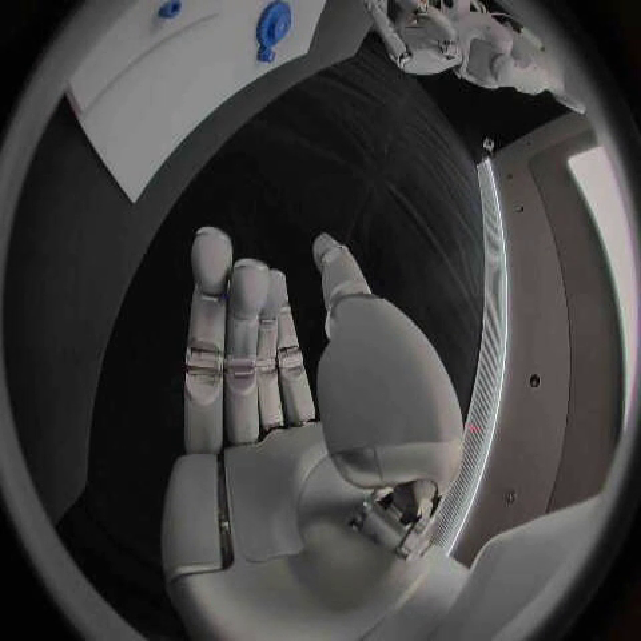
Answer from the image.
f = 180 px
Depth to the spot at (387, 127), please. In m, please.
0.851 meters

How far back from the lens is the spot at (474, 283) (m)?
1.102 meters

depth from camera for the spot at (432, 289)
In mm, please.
877 millimeters

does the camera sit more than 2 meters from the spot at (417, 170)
no

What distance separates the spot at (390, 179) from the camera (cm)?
81.2 centimeters

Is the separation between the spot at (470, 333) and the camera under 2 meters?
yes

